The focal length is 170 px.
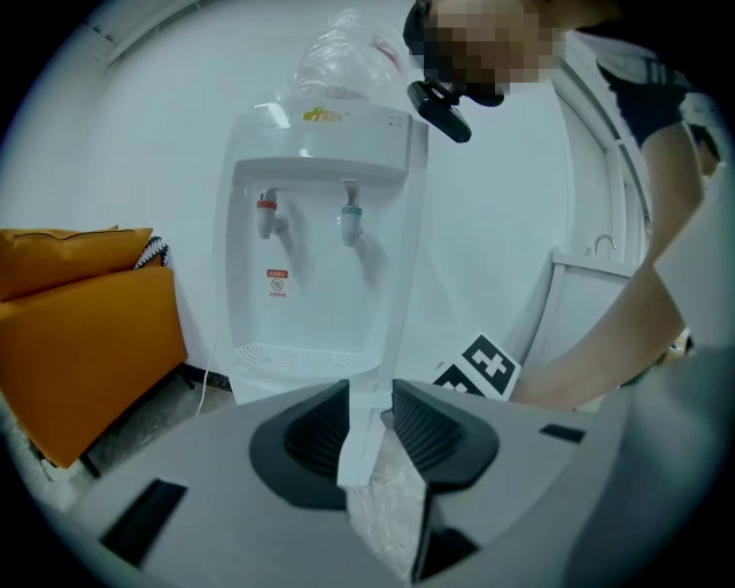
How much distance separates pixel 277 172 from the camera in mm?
197

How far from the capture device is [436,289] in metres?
0.543

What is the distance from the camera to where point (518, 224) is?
517 mm

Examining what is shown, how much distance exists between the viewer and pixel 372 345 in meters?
0.282

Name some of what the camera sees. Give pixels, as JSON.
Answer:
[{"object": "orange sofa", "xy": [80, 322]}, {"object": "clear bottle", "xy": [345, 57]}]

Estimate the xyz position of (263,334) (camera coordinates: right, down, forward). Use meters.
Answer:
(-0.177, 0.070, 0.266)

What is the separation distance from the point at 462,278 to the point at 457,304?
3.69 inches

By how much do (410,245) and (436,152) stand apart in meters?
0.465

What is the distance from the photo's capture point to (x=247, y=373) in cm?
24.8

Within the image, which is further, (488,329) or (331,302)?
(488,329)

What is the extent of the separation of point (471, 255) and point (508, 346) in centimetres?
49.3

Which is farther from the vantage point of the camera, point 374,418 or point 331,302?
point 374,418

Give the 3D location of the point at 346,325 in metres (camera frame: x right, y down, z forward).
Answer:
(-0.034, 0.051, 0.276)

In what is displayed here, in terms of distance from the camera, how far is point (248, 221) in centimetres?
21.3

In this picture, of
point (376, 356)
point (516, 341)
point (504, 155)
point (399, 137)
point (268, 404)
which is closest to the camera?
point (268, 404)

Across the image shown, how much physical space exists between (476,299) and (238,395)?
735 mm

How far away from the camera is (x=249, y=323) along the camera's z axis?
10.05 inches

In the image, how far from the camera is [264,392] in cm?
25.2
